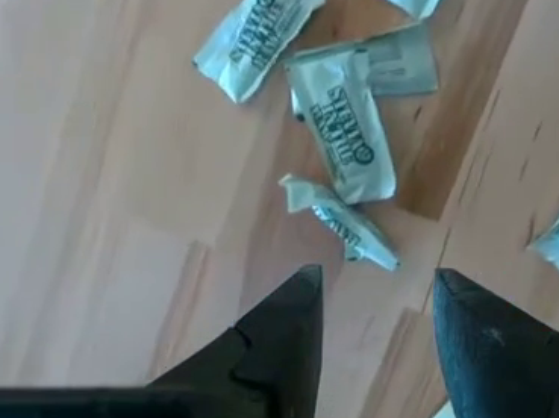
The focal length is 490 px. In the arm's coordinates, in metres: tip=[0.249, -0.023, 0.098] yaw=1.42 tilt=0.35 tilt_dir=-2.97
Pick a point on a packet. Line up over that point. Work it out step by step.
Packet: pixel (264, 23)
Where the gripper would land: (392, 250)
Gap right in the picture: about -0.053 m
Gap up in the picture: about 0.095 m
Picture right, in the arm's axes = (cos(yaw), sin(yaw)) = (cos(1.42), sin(1.42)) = (0.150, 0.989)
Picture up, in the arm's axes = (-sin(yaw), cos(yaw)) = (-0.989, 0.150)
Move = gap right * picture right + gap up * picture up = -0.053 * (0.150, 0.989) + 0.095 * (-0.989, 0.150) = (-0.102, -0.038) m
New position = tip + move = (0.249, -0.023) + (-0.102, -0.038) = (0.147, -0.061) m
Length of the move = sqrt((-0.102)^2 + (-0.038)^2) = 0.109 m
Lined up already (within 0.02 m)? 0.109 >= 0.02, so no
